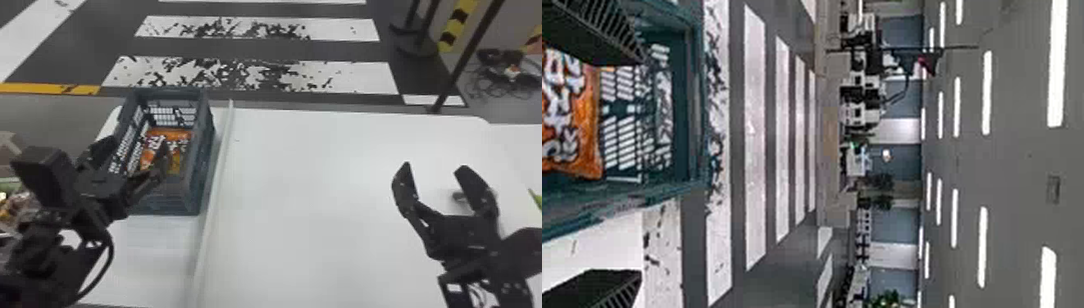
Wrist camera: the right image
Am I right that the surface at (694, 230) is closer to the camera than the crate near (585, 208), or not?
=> no
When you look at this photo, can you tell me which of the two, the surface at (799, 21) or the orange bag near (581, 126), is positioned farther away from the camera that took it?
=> the surface at (799, 21)
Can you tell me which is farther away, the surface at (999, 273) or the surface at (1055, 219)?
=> the surface at (999, 273)
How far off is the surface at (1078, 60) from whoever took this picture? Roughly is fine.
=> 340 cm
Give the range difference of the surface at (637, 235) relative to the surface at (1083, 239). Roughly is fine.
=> -263 cm
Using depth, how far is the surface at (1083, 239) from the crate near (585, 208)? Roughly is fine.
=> 379 cm
